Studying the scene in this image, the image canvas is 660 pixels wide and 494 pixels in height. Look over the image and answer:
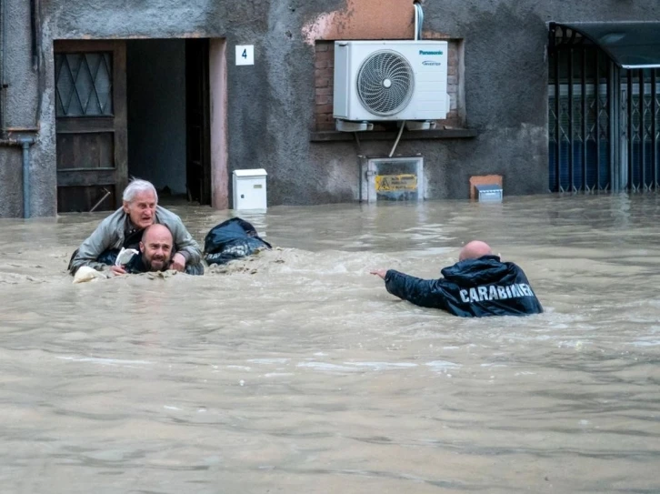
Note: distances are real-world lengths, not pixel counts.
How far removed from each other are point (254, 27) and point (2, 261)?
5.34 m

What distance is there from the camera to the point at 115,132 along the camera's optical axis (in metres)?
14.9

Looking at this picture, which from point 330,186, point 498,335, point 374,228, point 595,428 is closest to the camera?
point 595,428

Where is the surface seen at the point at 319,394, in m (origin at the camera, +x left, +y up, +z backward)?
(0.05, -0.67, -5.79)

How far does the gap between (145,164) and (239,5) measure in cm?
407

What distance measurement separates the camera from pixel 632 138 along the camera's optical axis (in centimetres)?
1684

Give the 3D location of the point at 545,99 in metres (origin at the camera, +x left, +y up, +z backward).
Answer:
(-2.74, 1.87, -16.22)

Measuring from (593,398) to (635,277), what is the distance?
159 inches

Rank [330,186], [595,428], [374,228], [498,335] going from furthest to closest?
[330,186]
[374,228]
[498,335]
[595,428]

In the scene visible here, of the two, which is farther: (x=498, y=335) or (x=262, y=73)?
(x=262, y=73)

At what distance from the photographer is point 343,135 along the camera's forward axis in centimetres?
1534

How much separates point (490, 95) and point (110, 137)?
187 inches

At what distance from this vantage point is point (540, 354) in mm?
6703

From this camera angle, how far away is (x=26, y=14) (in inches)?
549

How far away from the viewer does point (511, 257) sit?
1066 cm

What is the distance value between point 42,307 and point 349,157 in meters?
7.55

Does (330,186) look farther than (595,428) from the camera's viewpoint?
Yes

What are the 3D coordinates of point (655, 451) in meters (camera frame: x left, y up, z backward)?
(-1.21, -0.76, -4.75)

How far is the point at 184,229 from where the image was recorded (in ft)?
32.9

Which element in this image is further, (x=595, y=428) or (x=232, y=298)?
(x=232, y=298)

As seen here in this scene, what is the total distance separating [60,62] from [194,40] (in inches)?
83.3

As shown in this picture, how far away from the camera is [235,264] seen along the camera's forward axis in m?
10.3

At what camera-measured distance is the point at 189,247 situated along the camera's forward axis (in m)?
9.91
